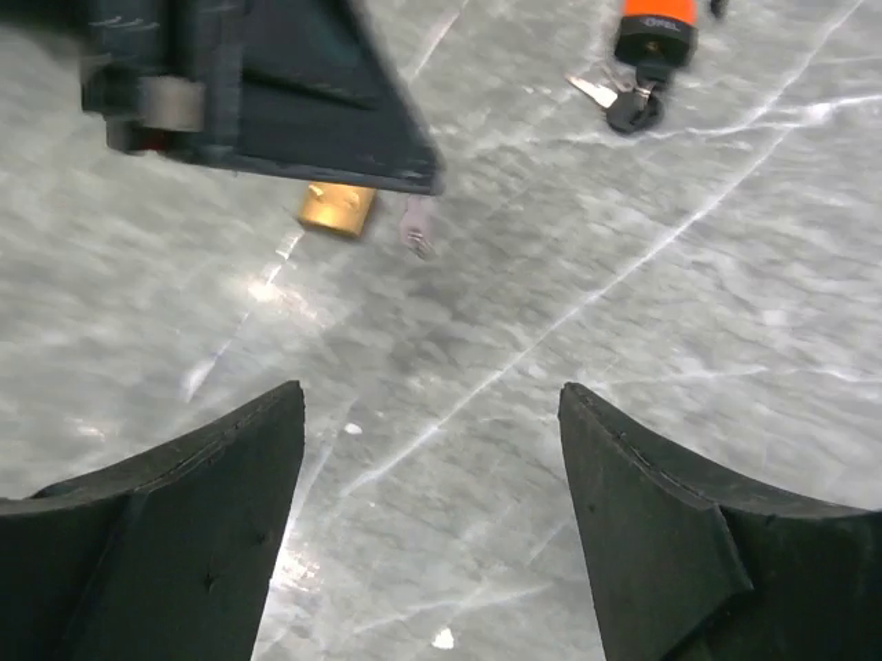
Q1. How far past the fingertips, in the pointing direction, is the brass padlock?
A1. 15.8cm

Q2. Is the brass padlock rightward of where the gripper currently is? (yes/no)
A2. no

